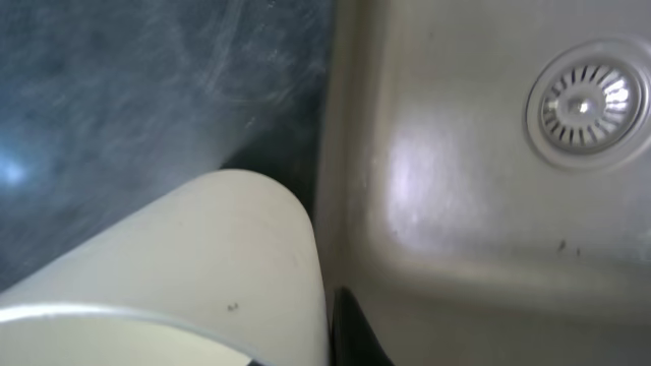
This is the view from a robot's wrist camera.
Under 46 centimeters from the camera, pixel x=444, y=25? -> yes
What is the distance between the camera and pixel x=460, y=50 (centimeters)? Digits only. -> 29.5
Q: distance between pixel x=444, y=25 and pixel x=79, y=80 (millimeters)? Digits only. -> 274
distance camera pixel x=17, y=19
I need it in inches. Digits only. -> 5.2
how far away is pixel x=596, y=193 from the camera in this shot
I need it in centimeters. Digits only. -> 32.4
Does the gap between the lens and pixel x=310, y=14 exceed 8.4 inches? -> no
